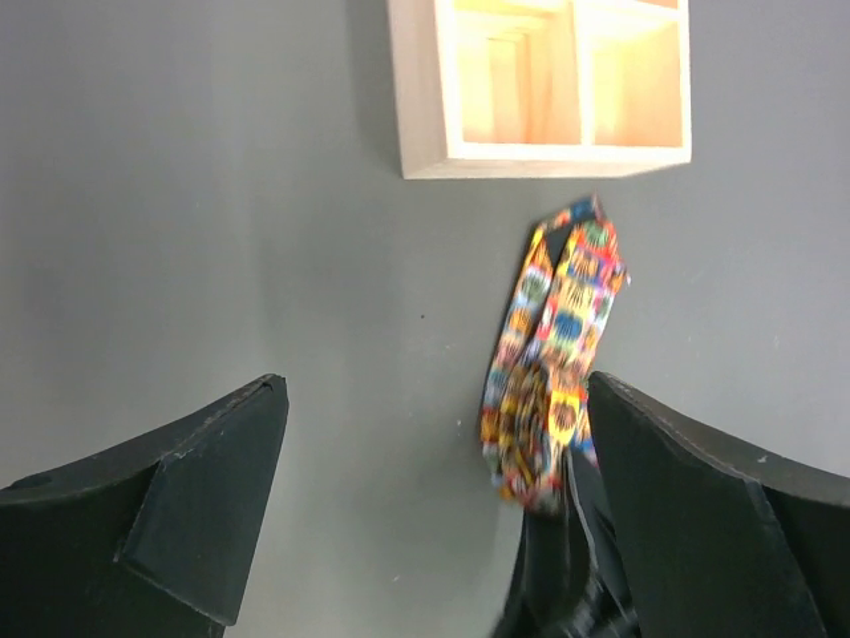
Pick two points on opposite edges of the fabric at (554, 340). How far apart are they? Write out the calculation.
Actual size ≈ 18.8 cm
Edges: (524, 506), (580, 200)
Size in pixels = √((580 − 524)² + (506 − 200)²) = 311 px
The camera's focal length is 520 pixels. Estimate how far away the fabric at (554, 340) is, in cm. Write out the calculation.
Distance = focal length × actual size ÷ size in pixels = 520 × 18.8 ÷ 311 = 31.4 cm
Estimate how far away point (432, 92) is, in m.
0.231
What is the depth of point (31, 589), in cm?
6.0
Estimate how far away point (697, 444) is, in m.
0.092
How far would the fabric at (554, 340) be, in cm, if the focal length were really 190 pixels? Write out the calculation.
Distance = focal length × actual size ÷ size in pixels = 190 × 18.8 ÷ 311 = 11.5 cm
